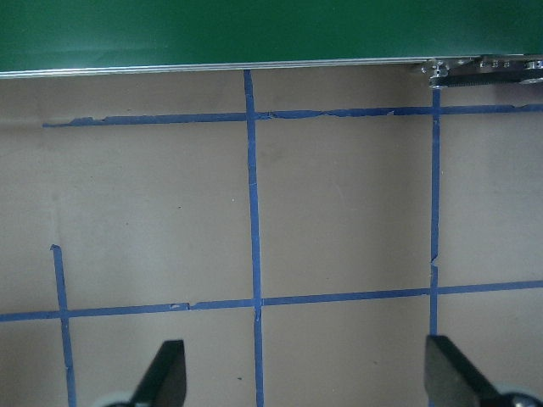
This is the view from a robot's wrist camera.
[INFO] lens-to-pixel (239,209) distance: 0.501 m.
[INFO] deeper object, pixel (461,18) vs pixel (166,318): Pixel (166,318).
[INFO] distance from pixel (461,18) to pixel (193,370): 0.531 m.
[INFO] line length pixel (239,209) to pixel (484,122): 0.336 m.
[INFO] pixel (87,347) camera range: 0.507 m.
